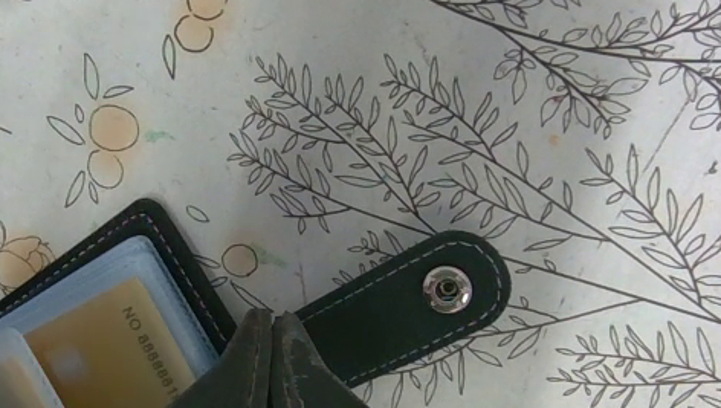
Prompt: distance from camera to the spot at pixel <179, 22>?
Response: Approximately 5.7 inches

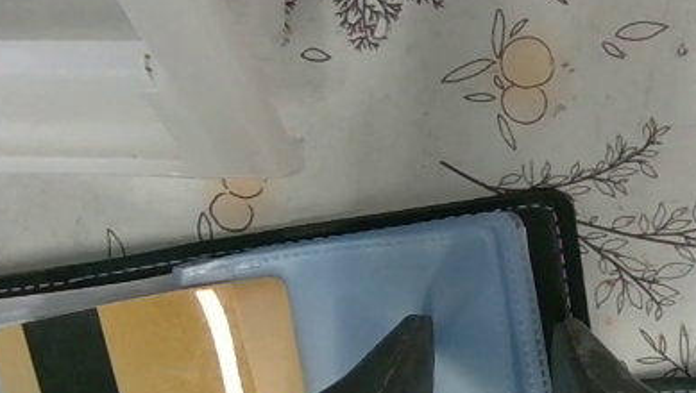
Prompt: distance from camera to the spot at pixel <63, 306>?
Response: Approximately 6.7 inches

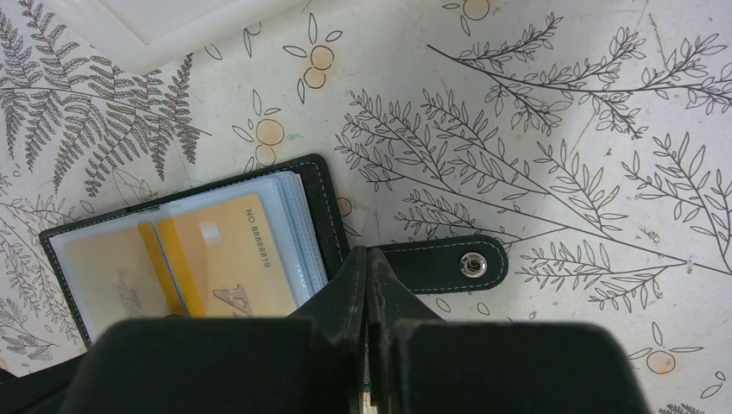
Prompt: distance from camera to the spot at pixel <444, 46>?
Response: Approximately 5.2 inches

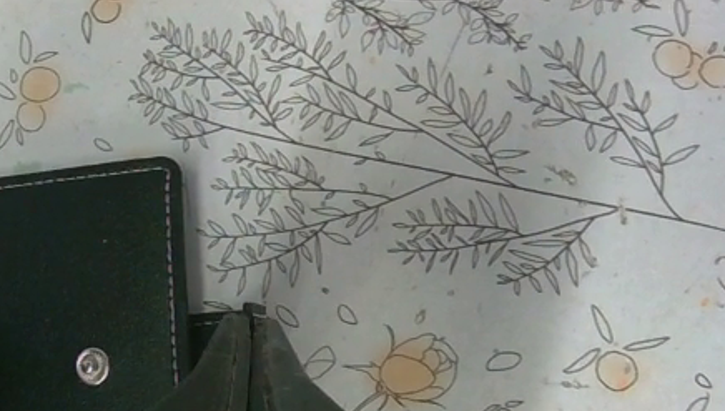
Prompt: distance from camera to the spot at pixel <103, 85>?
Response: Approximately 7.9 inches

